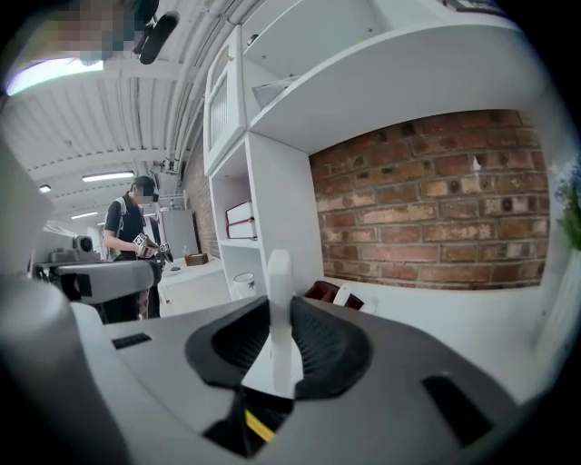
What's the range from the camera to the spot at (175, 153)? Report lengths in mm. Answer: 1972 mm
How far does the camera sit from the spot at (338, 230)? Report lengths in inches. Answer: 18.6 in
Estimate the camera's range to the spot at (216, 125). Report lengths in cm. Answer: 37.0 cm
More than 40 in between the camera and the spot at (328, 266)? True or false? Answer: False
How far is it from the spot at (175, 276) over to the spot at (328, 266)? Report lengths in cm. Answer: 118.8 cm
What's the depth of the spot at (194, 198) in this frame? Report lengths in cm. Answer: 204.6 cm
